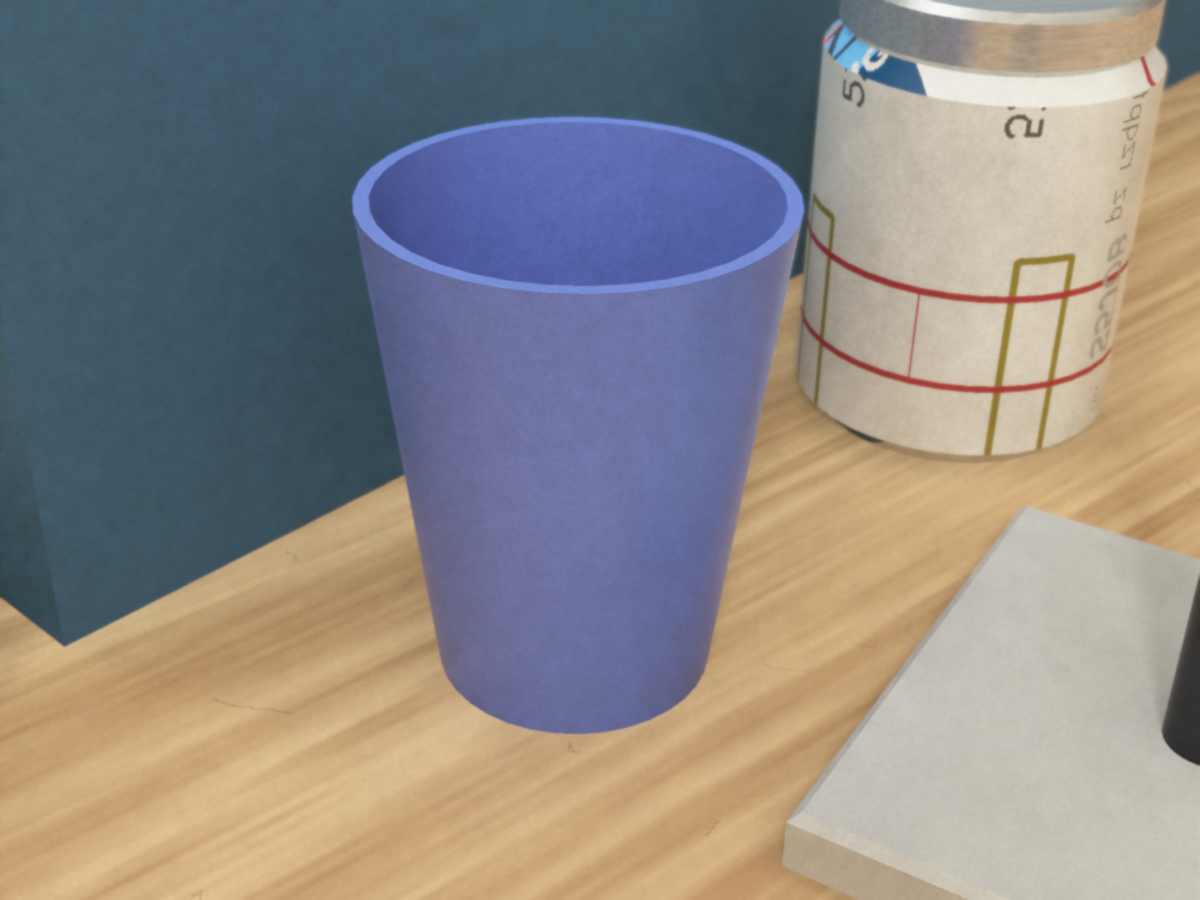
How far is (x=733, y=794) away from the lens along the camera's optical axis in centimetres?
33.2

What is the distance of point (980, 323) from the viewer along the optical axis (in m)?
0.413

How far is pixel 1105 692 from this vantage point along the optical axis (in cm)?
33.7

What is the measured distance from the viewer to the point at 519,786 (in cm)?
33.3

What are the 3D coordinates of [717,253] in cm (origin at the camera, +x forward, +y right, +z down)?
(34.7, 2.4, -4.1)

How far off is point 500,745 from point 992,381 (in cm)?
16.1

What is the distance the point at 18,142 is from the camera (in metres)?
0.315

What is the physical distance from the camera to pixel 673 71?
452 mm

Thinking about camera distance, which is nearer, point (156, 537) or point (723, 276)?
point (723, 276)

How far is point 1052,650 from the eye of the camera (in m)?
0.348

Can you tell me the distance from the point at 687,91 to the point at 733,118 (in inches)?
0.98

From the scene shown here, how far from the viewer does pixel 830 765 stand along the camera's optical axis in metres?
0.319

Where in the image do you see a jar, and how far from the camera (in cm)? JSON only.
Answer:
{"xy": [974, 218], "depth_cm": 39.9}

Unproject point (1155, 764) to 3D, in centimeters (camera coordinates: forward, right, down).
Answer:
(31.9, 10.5, 6.0)

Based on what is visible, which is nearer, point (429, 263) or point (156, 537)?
point (429, 263)

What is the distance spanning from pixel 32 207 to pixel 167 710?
10.6 centimetres

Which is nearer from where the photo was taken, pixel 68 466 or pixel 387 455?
pixel 68 466

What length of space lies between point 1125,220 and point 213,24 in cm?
22.3
